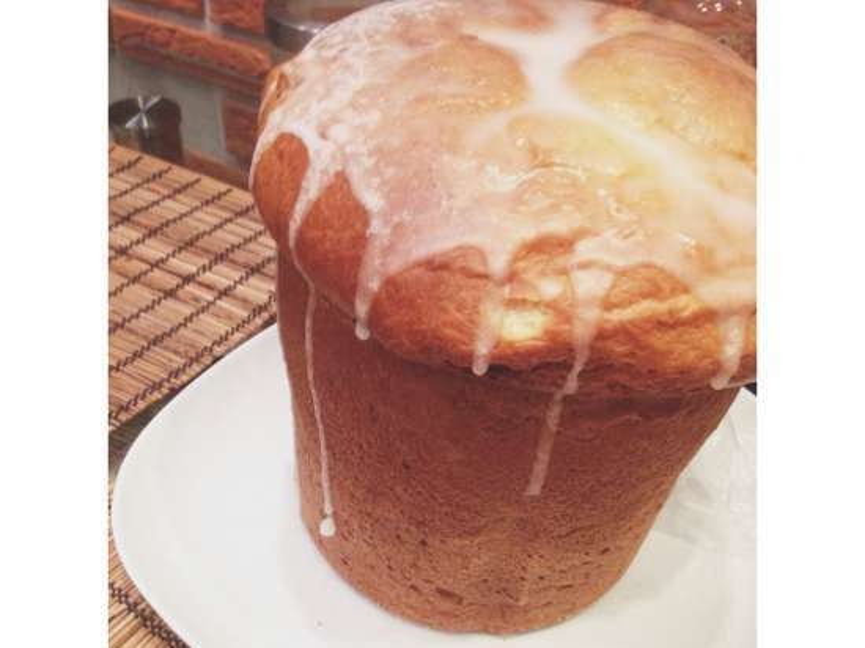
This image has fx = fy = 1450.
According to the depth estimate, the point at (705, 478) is 47 cm from the camera.
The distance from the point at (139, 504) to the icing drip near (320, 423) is 7 cm.
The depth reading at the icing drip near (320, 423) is 41 cm.
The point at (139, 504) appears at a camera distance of 44 cm.
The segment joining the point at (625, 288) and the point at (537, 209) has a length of 3 cm.
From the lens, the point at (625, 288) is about 35 cm away.
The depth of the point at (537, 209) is 35 cm.
